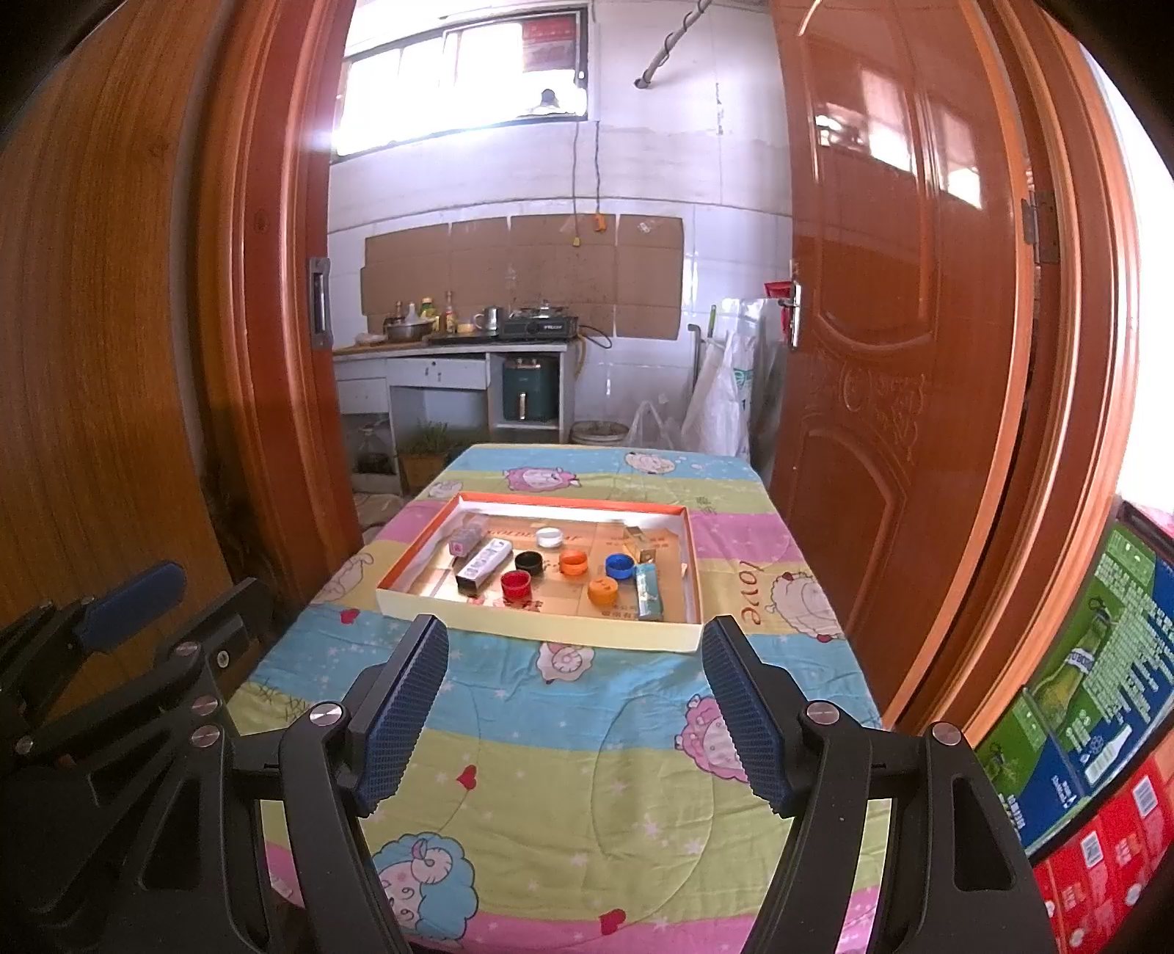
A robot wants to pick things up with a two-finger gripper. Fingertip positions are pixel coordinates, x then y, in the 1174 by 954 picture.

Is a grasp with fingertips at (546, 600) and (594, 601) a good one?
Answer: No

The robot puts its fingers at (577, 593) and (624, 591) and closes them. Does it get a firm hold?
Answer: Yes

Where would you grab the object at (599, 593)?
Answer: [[586, 583], [622, 606]]

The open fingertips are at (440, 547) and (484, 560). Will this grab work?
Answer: Yes

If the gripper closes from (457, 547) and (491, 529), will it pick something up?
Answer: No

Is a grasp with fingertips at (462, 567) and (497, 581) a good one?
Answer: Yes

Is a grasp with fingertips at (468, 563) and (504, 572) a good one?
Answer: Yes

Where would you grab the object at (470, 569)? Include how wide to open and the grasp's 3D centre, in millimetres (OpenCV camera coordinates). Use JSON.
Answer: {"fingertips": [[456, 569], [493, 588]], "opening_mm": 56, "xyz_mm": [-109, 79, 460]}

